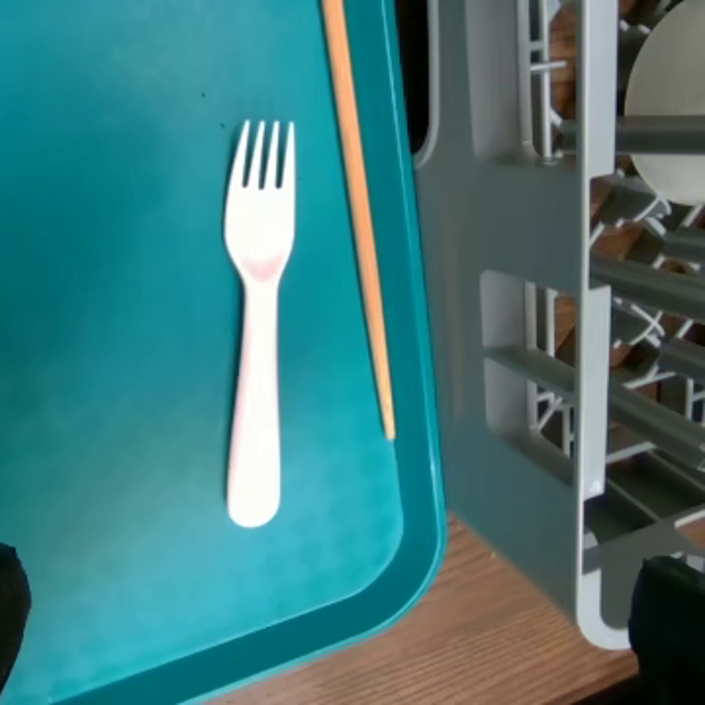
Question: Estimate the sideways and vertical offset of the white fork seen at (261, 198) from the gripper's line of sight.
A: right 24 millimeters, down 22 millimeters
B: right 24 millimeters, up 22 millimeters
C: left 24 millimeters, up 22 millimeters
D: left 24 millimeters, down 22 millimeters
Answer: C: left 24 millimeters, up 22 millimeters

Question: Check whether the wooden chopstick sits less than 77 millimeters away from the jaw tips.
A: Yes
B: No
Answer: B: No

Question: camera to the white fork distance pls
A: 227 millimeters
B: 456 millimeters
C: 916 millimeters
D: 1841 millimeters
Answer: A: 227 millimeters

